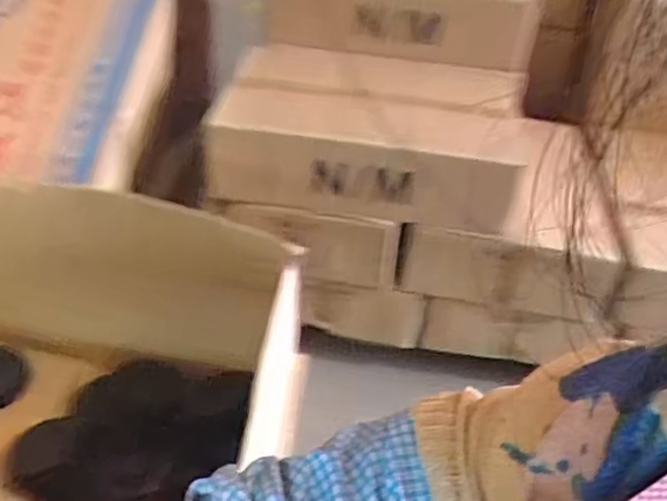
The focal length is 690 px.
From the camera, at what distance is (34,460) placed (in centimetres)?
98.0

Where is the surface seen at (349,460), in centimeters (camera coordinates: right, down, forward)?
(0.9, 11.9, 38.9)

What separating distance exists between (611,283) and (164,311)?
3.460 ft

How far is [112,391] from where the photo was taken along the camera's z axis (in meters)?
1.077

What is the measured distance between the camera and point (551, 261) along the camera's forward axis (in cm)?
158.1

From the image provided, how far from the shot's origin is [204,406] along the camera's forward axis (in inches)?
43.19

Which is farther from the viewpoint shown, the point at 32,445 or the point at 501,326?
the point at 501,326

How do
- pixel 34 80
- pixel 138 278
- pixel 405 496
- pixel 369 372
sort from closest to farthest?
pixel 405 496 < pixel 138 278 < pixel 34 80 < pixel 369 372

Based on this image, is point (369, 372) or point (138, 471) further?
point (369, 372)

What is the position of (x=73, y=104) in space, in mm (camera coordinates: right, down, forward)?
(-489, -274, 1294)

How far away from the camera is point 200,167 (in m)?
1.437

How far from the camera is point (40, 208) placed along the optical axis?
3.377ft

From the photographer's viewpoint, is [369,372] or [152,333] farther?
[369,372]

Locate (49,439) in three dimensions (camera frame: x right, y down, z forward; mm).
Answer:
(-413, 275, 1003)

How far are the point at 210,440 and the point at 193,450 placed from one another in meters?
0.029

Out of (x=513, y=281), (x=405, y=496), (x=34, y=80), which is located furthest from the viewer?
(x=513, y=281)

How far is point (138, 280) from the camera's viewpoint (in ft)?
3.651

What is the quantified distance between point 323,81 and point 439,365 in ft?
2.571

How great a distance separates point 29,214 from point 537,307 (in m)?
1.164

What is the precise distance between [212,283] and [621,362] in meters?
0.839

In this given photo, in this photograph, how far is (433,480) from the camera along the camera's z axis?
0.366m

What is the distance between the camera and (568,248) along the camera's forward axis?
5.139 ft

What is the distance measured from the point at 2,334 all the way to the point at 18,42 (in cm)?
50.8
